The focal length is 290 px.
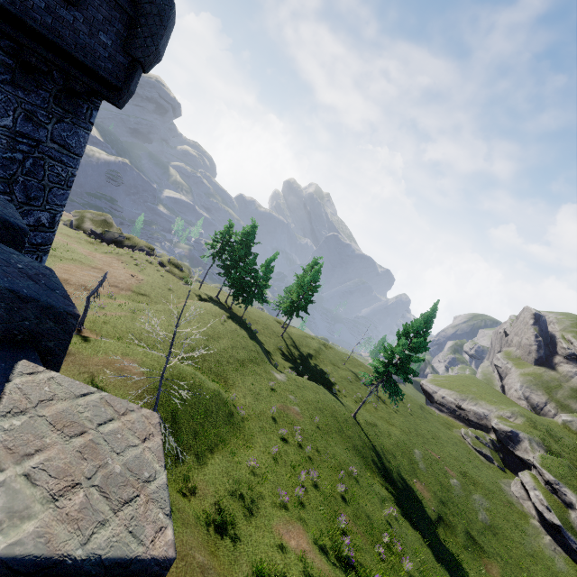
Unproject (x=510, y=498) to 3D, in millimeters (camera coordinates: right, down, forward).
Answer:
(26624, 25112, 34562)

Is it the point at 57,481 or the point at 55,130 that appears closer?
the point at 57,481

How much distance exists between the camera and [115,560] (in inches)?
67.8

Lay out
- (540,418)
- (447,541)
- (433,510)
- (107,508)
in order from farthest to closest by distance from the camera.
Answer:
(540,418), (433,510), (447,541), (107,508)

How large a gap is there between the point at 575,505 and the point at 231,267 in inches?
1965

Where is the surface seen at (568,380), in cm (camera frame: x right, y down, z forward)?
(5567, 1838, 5738)

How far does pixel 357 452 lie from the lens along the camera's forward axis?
26875 mm

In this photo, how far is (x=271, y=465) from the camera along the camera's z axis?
18219mm

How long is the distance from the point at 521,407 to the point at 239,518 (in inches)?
2432

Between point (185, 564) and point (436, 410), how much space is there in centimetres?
5648

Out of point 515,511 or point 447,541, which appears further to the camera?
point 515,511

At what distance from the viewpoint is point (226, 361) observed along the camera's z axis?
27000mm

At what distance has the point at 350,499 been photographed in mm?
19359

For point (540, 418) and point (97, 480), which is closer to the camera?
point (97, 480)

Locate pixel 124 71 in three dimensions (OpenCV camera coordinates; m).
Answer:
(-4.66, -6.17, 8.21)

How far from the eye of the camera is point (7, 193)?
25.7 feet

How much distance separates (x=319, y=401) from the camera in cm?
2986

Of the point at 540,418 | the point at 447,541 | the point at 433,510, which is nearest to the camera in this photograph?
the point at 447,541

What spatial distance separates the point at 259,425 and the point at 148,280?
2649 cm

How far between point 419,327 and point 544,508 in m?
25.6

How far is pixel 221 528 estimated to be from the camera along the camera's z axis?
13.0m

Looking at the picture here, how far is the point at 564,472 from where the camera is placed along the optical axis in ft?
111

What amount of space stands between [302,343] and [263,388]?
852 inches
